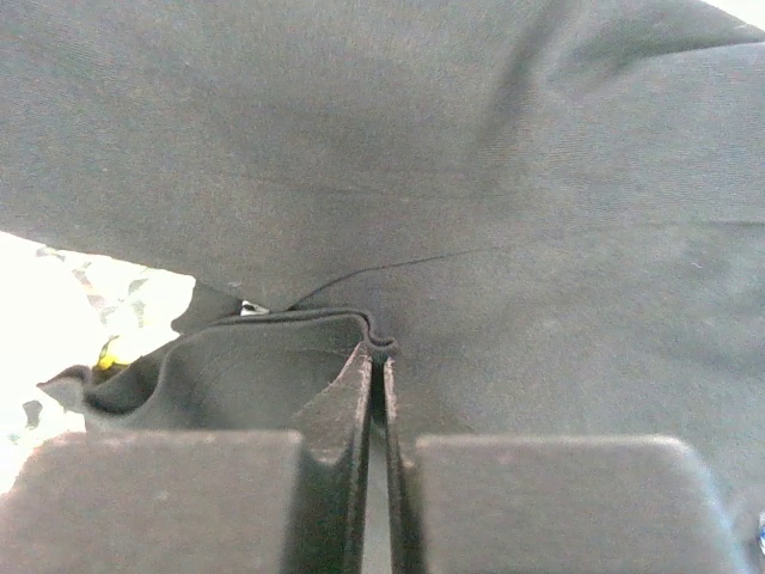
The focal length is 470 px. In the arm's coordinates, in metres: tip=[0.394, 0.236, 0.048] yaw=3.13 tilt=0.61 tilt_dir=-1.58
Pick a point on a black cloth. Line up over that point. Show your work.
Black cloth: at (380, 349)
Going straight down, the gripper lands at: (379, 325)
Offset right in the image ≈ 0.001 m
Offset up in the image ≈ 0.005 m (measured in the arm's xy plane; from this camera angle, the point appears below the landing spot)
Image right, in the arm's axes = (cos(yaw), sin(yaw)) = (cos(3.13), sin(3.13)) = (-1.000, 0.012)
Image up, in the arm's axes = (-sin(yaw), cos(yaw)) = (-0.012, -1.000)
Move = offset right * image right + offset up * image up = 0.001 * (-1.000, 0.012) + 0.005 * (-0.012, -1.000) = (-0.001, -0.005) m
Target = tip + move = (0.394, 0.236) + (-0.001, -0.005) = (0.393, 0.231) m
Distance to move = sqrt((-0.001)^2 + (-0.005)^2) = 0.005 m
Lined up already (within 0.02 m)? 0.005 < 0.02, so yes
